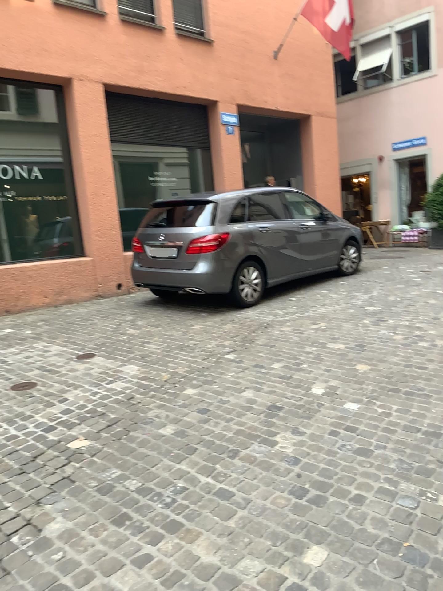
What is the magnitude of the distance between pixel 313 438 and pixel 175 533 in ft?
3.41

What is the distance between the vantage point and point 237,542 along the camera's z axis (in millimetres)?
2045

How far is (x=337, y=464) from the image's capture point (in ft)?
8.41

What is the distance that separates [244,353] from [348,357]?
920 mm

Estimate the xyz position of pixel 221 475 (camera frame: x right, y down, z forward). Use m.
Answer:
(0.01, 0.96, 2.53)

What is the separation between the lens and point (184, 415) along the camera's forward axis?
10.6 ft

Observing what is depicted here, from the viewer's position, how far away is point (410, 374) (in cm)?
370

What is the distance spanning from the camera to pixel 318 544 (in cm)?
200

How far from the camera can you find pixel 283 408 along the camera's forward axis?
3.25m

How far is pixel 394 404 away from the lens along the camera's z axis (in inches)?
126

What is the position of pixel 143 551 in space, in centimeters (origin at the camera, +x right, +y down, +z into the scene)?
(-32, 109, 203)

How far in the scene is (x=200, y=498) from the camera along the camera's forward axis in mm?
2350

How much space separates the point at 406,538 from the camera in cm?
201

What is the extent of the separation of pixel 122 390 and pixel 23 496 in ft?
4.35

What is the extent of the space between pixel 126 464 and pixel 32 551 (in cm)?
69

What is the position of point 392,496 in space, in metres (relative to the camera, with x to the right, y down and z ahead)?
(0.80, 0.96, 2.27)
